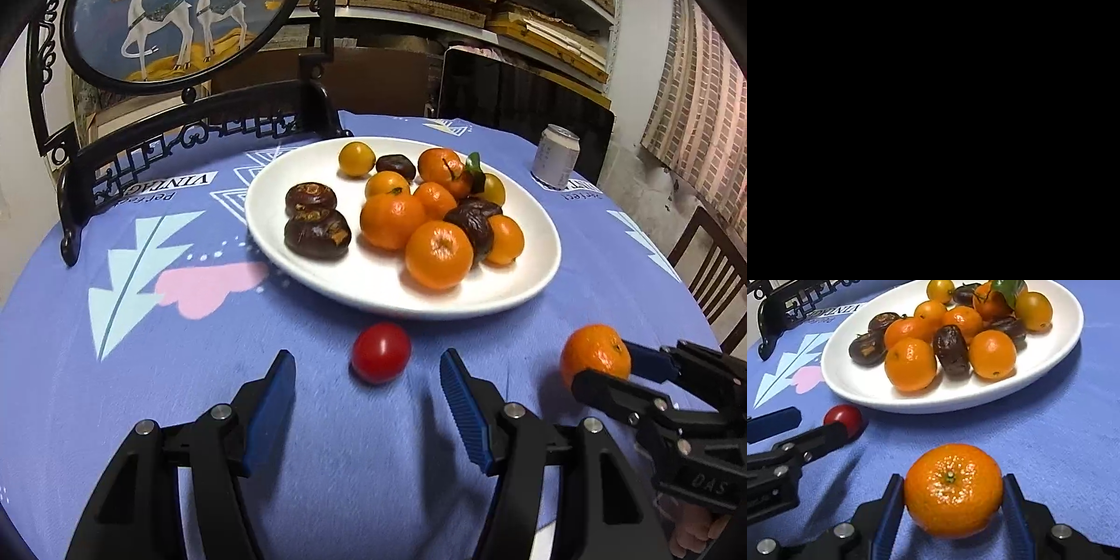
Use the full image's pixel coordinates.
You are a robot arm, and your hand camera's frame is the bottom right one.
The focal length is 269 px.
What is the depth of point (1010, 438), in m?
0.17
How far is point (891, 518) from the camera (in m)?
0.09
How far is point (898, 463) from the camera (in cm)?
17.9
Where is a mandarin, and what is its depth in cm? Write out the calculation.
Location: (953, 490)
Edge pixels: (904, 493), (1002, 487)
Size in pixels = sqrt((1002 - 904)^2 + (493 - 487)^2) = 98 px
True size ≈ 4.1 cm
Distance = focal length * true size / size in pixels = 269 * 4.1 / 98 = 11.3 cm
